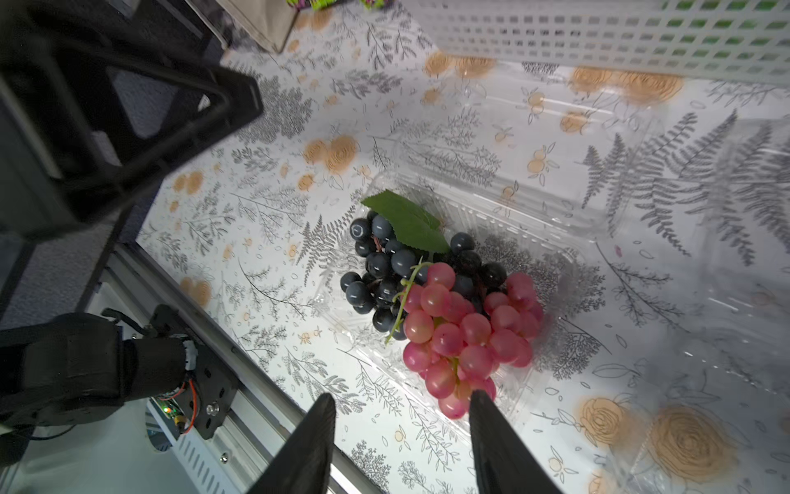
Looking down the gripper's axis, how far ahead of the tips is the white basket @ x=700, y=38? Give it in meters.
0.145 m.
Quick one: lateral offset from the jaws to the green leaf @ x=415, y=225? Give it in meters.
Right: 0.011 m.
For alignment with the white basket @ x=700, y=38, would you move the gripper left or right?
Right.
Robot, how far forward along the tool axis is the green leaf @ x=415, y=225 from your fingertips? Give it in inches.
5.2 in.
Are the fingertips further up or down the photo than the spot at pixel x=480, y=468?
Up.
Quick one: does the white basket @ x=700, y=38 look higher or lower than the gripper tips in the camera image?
Higher.
